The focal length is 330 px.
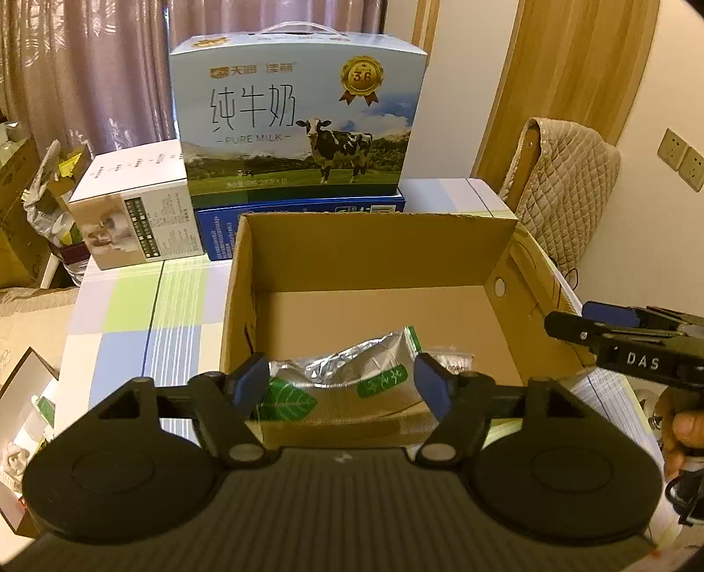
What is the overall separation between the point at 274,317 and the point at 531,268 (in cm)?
31.9

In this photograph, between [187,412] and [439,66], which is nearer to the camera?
[187,412]

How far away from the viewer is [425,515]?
0.141 ft

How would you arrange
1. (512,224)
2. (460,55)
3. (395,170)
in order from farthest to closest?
(460,55), (395,170), (512,224)

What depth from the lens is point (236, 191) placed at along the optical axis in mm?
377

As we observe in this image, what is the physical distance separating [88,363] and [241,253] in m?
0.26

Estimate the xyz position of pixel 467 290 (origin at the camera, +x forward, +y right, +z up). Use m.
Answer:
(0.455, 0.181, -0.016)

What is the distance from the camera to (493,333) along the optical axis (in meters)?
0.41

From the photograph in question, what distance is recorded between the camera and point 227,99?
28.9cm

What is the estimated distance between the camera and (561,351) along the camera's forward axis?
11.48 inches

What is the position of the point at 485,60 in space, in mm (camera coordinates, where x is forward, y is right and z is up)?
(541, 305, 470)

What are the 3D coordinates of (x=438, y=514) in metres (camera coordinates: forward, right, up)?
(0.043, 0.016, -0.039)

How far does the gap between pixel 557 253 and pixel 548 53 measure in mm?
574

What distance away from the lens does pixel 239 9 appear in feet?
2.91

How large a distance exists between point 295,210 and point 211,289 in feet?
0.51

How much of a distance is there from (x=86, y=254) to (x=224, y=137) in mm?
802

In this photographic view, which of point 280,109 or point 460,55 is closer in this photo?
point 280,109

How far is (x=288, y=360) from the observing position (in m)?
0.33

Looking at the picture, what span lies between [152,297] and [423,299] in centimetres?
37.1

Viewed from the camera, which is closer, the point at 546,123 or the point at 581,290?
the point at 546,123

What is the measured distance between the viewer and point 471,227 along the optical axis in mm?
368

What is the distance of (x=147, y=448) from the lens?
54 mm

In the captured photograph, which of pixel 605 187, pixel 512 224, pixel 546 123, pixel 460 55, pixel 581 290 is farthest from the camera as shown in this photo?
pixel 581 290
